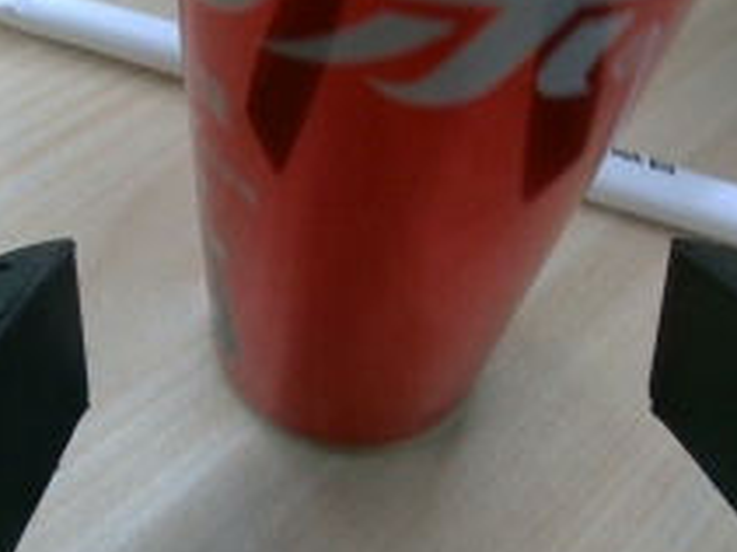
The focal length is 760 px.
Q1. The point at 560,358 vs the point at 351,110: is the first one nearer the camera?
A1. No

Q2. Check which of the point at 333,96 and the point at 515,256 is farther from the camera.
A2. The point at 515,256

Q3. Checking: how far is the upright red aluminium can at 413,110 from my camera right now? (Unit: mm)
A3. Roughly 81 mm

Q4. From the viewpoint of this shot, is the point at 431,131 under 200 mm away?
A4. Yes

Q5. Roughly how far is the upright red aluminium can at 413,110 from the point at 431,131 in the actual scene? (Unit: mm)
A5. Roughly 4 mm

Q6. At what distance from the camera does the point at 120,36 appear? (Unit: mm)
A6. Roughly 194 mm

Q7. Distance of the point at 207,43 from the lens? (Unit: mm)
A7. Roughly 88 mm

